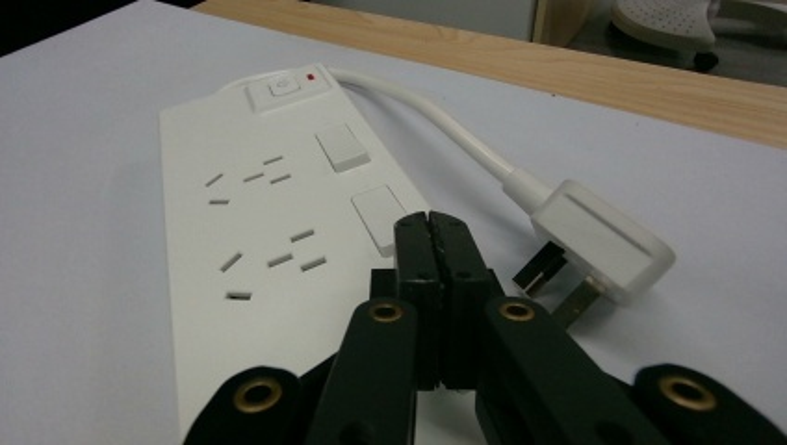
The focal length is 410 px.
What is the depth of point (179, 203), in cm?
14.7
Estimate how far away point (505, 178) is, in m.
0.14
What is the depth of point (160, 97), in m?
0.26
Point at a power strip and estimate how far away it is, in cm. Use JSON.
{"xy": [290, 191], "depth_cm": 14.4}
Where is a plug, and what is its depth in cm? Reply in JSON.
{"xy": [620, 256], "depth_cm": 10.4}
